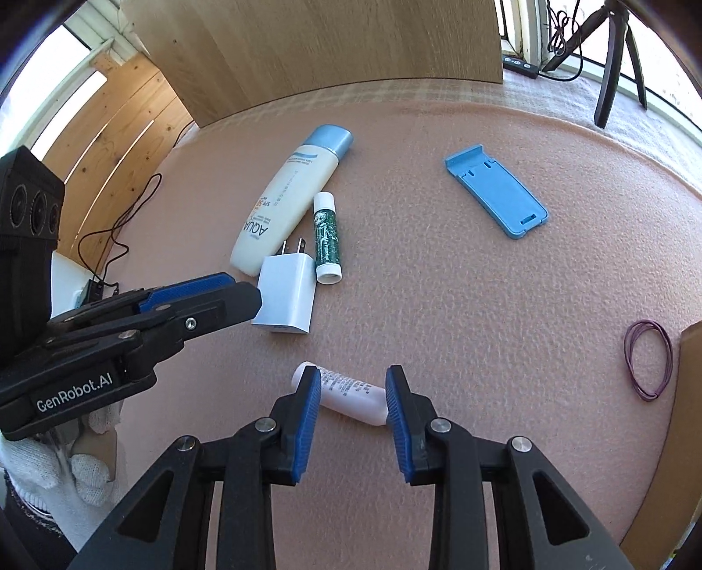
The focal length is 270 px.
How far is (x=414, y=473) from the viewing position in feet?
0.207

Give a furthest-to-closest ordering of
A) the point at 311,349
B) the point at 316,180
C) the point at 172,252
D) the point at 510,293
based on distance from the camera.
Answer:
the point at 172,252 > the point at 316,180 > the point at 311,349 > the point at 510,293

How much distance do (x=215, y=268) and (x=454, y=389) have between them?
215 mm

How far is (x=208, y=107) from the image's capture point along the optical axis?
0.354 m

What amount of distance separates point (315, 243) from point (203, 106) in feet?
1.474

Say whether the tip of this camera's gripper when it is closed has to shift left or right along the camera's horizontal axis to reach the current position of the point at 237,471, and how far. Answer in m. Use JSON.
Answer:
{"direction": "left", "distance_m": 0.030}

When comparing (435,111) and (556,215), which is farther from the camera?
(435,111)

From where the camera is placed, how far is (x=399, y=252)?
0.165 metres

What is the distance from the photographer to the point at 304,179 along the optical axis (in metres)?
0.181

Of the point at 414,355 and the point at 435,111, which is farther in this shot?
the point at 435,111

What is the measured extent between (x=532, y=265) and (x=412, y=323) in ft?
0.266

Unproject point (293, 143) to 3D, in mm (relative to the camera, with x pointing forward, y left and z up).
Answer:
(249, 63, 173)

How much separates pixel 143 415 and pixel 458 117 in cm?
42.7

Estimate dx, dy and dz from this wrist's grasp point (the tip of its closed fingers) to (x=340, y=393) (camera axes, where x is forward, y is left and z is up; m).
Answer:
(0.008, 0.007, -0.010)

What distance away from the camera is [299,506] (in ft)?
0.435

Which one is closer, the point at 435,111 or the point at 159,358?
the point at 159,358

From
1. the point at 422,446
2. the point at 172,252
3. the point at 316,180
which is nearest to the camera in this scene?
the point at 422,446

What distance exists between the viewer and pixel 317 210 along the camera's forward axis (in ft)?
0.592

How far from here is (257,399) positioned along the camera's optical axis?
0.166 meters

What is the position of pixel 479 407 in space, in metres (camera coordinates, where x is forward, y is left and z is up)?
(0.121, -0.066, -0.053)

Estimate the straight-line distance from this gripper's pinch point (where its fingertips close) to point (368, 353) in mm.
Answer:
25

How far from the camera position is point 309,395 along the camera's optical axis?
0.095 m

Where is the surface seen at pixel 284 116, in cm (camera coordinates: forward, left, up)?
(28.4, 8.8, 24.6)

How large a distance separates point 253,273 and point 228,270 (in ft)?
0.153

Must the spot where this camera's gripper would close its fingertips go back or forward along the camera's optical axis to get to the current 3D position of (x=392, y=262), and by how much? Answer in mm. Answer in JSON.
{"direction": "forward", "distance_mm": 35}

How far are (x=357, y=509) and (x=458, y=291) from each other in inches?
5.45

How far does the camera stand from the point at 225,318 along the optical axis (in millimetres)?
110
